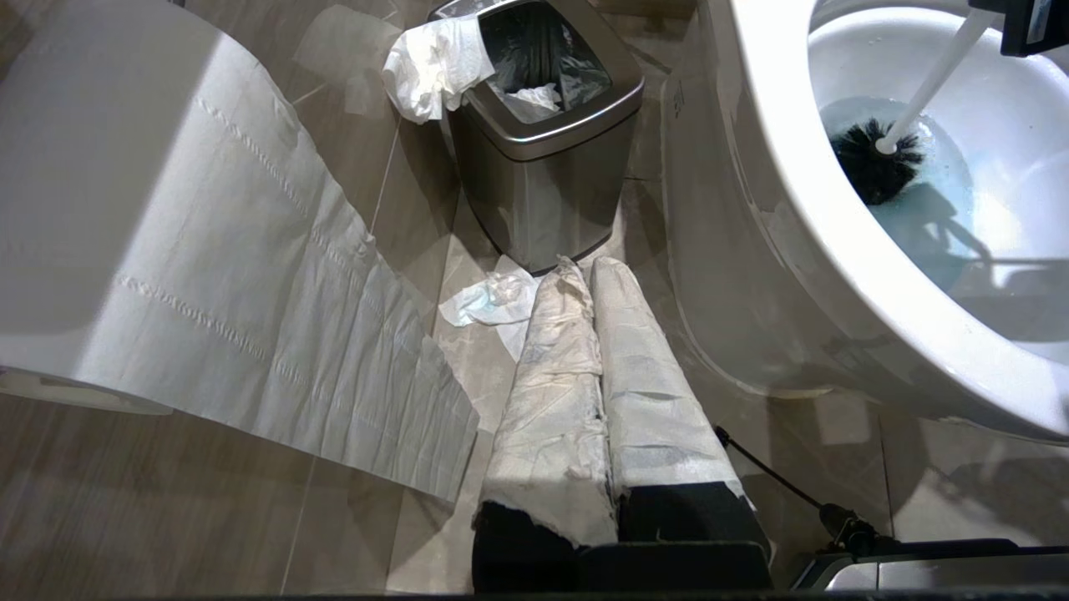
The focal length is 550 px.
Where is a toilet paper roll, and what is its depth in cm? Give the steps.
Position in the image: (202, 295)
Endpoints: (192, 413), (285, 100)
Size in pixels = sqrt((285 - 192)^2 + (413 - 100)^2) = 327 px
Actual size ≈ 10.4 cm
Depth = focal length * actual size / size in pixels = 550 * 10.4 / 327 = 17.5 cm
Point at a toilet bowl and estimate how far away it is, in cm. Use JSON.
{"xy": [896, 303], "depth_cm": 32.7}
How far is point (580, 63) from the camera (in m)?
0.63
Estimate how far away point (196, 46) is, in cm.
15.2
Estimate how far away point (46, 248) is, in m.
0.13
